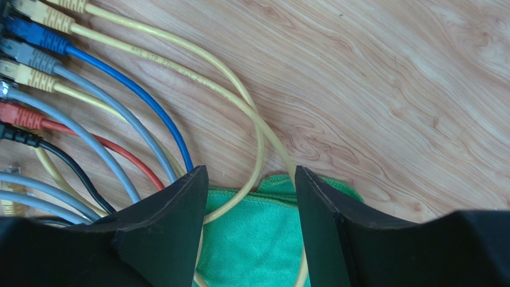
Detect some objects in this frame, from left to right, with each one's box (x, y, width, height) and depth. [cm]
- blue ethernet cable: [5, 16, 189, 156], 17.1 cm
- green cloth: [197, 175, 166, 112], 22.8 cm

